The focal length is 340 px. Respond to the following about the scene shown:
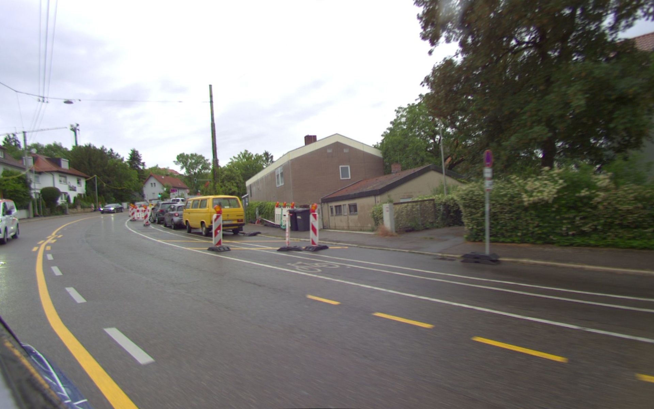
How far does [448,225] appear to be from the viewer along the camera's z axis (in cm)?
1658

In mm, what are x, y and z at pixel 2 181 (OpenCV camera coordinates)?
(-34768, -2283, 36985)

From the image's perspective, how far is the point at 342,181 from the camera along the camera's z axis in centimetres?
4212

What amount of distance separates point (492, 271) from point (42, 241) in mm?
20976

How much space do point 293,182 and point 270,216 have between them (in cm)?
1616

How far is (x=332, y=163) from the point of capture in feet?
121

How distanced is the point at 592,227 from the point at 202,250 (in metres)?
12.2

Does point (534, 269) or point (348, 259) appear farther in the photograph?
point (348, 259)

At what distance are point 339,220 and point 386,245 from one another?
20.4 meters

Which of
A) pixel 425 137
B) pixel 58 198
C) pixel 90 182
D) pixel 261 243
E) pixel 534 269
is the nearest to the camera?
pixel 534 269

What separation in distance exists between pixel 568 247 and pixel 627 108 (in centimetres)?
387

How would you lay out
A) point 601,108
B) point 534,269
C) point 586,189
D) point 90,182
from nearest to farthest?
point 534,269 → point 586,189 → point 601,108 → point 90,182

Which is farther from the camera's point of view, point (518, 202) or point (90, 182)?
point (90, 182)

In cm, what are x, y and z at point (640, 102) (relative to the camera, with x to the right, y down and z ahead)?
(841, -260, 898)

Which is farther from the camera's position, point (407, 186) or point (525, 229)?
point (407, 186)

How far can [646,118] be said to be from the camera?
8.61 meters

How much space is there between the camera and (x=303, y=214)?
16.0m

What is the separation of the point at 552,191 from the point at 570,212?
2.38ft

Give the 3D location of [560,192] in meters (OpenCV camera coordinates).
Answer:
(6.10, -0.27, 8.68)

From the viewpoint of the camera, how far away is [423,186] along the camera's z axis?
26.9 metres

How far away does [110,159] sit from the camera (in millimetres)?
79431

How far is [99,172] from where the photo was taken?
2531 inches

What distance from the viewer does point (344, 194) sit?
3458cm
